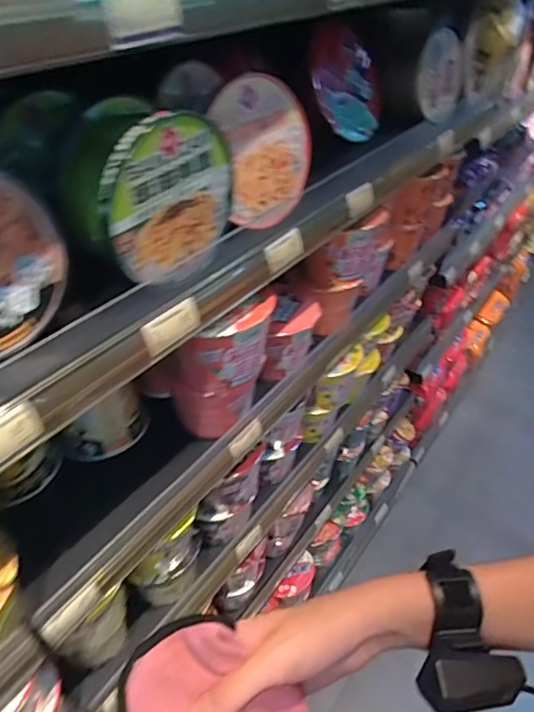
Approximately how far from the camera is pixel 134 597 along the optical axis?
82.9 cm

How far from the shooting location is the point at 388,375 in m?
1.269

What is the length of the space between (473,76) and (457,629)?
106.1 centimetres

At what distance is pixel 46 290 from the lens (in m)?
0.443

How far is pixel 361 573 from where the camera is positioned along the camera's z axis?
1615 mm

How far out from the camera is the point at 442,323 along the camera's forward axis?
63.30 inches

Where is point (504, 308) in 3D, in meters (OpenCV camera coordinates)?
(1.028, -0.206, 2.228)

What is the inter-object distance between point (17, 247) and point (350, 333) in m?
0.706

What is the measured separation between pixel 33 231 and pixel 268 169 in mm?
295

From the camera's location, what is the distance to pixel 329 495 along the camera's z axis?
4.204 ft

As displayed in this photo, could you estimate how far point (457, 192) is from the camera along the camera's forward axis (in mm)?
1213

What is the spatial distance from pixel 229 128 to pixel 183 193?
0.435 ft

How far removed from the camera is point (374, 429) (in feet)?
4.508

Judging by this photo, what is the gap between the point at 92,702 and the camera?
2.437 feet

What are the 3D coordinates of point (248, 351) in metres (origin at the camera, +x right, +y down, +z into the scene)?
(-0.023, -0.006, 0.642)

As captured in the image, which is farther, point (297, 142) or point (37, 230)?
point (297, 142)

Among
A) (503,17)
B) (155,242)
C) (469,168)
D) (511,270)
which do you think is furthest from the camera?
(511,270)

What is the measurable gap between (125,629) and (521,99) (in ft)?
4.986

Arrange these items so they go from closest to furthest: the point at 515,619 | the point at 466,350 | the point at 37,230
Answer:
1. the point at 515,619
2. the point at 37,230
3. the point at 466,350

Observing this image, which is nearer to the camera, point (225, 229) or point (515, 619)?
point (515, 619)

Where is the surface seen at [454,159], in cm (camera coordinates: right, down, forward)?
(39.1, -41.1, 107.5)

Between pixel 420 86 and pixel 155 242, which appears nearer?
pixel 155 242

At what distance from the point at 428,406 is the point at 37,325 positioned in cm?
142.6
